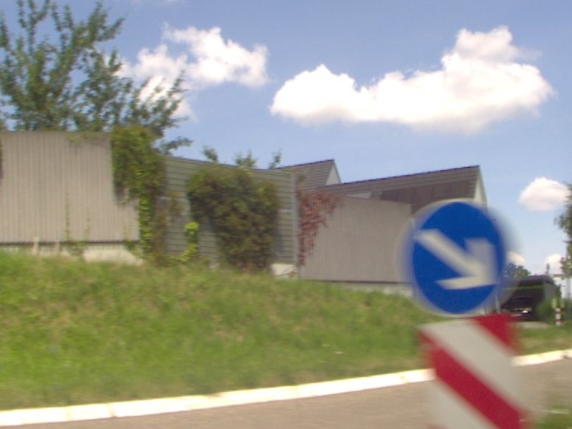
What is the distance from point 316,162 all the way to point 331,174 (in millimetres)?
1615

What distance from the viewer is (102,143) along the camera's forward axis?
19.9 metres

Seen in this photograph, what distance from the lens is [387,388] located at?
11.8m

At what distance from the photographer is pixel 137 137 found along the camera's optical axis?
784 inches

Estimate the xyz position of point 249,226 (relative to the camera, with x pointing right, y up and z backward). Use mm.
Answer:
(-1009, -333, -21617)

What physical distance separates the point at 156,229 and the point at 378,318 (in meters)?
6.25

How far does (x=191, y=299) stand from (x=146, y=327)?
1976mm

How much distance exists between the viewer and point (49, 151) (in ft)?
64.3

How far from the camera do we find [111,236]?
19.7 m

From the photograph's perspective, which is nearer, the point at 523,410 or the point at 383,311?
the point at 523,410

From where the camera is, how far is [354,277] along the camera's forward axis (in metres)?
24.2

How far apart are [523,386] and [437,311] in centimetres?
56

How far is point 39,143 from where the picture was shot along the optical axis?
64.2 ft

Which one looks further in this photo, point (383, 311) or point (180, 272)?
point (383, 311)

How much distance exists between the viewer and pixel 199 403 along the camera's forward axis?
32.4 ft

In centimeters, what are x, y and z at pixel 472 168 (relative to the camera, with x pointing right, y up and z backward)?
(1067, 247, -4488)

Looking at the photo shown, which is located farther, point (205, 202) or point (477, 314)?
point (205, 202)

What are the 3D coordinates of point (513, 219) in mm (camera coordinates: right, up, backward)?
(1268, -32, -4346)

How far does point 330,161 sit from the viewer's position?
5214 centimetres

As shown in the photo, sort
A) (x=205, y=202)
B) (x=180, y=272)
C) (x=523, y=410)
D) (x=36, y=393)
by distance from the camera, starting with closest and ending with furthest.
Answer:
(x=523, y=410)
(x=36, y=393)
(x=180, y=272)
(x=205, y=202)

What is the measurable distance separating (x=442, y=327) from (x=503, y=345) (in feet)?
1.57

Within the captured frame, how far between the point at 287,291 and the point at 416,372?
7880 millimetres

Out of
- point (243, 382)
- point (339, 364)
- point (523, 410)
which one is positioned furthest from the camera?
point (339, 364)
